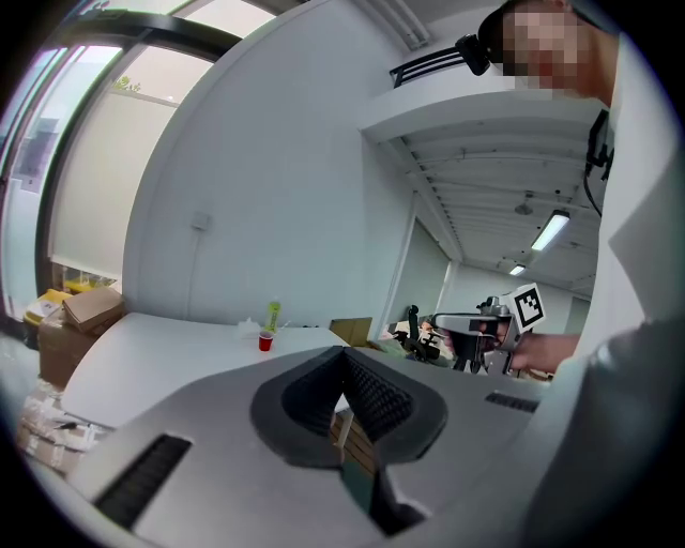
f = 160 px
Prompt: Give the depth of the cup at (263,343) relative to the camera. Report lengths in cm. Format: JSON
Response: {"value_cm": 62.3}

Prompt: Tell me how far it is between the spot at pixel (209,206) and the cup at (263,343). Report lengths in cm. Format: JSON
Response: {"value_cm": 70.2}

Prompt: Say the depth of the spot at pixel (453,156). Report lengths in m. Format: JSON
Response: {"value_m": 1.306}

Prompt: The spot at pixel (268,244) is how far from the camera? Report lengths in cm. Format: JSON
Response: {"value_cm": 88.0}

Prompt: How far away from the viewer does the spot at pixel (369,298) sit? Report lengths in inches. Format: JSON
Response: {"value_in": 67.4}

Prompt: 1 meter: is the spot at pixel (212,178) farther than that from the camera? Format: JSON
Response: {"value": false}

